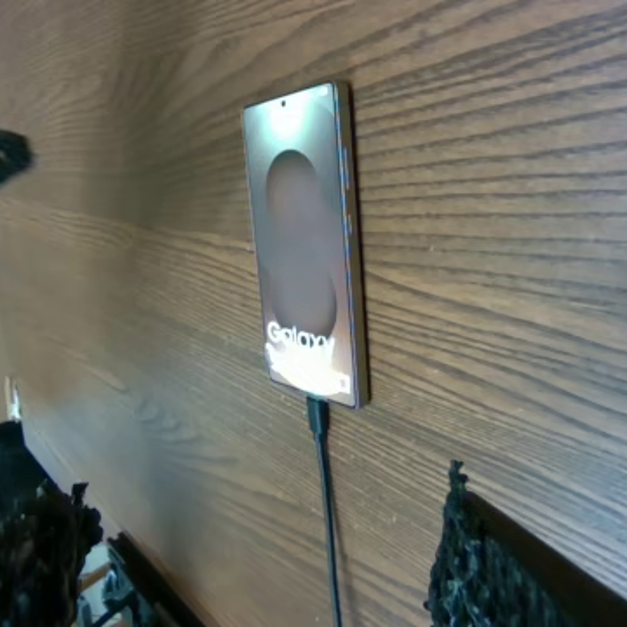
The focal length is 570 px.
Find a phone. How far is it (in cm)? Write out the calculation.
Position in the image: (296, 124)
Opposite edges: (295, 93), (316, 395)
Span in pixels = √((316 − 295)² + (395 − 93)²) = 303 px
Real span ≈ 15.9 cm
Depth = focal length × real span ÷ span in pixels = 570 × 15.9 ÷ 303 = 29.9 cm
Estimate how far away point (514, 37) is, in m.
0.203
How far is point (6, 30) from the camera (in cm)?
64.0
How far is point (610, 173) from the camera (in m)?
0.187
